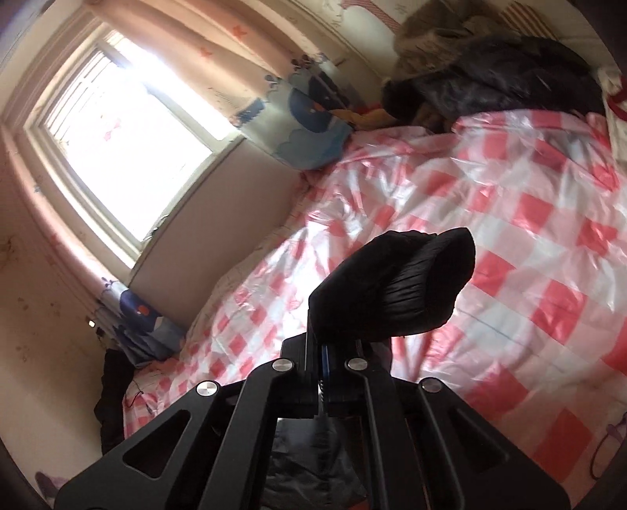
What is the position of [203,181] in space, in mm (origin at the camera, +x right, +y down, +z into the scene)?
(-449, -299, 887)

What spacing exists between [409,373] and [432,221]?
0.24 m

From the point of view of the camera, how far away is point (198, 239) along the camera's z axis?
93.3cm

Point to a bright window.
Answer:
[121, 137]

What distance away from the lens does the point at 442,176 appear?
0.37m

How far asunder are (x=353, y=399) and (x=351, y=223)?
467 mm

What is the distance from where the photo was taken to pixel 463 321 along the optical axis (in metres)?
0.23

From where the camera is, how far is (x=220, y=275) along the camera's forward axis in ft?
3.23

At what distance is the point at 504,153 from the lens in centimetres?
25.6

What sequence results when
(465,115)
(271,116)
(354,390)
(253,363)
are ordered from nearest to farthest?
(354,390)
(465,115)
(253,363)
(271,116)

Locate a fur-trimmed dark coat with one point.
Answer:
[489,74]

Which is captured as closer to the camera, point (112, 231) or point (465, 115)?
point (465, 115)

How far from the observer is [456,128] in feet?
1.23

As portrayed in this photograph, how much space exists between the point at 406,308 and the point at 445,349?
0.20 metres

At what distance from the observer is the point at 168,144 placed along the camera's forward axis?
89.5 centimetres

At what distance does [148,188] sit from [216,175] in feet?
1.30

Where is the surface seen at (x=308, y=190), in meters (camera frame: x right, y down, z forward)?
(-0.015, -0.241, 0.889)

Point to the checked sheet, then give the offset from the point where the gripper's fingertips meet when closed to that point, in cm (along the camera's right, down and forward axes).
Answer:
(489,219), offset (24.3, -8.5, 13.6)

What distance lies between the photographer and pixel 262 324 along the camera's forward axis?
58.6cm

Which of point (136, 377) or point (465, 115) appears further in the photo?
point (136, 377)
